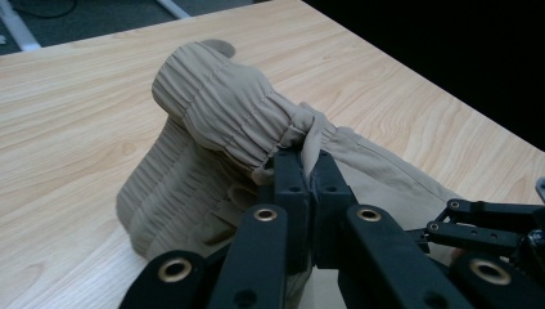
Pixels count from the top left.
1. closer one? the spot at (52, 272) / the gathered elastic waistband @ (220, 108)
the gathered elastic waistband @ (220, 108)
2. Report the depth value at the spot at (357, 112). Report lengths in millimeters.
352 millimeters
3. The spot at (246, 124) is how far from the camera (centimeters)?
11.1 centimeters
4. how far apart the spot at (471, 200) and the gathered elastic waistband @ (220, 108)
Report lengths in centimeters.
30.6 centimeters
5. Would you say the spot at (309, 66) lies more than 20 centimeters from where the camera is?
yes
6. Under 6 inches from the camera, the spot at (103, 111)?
no
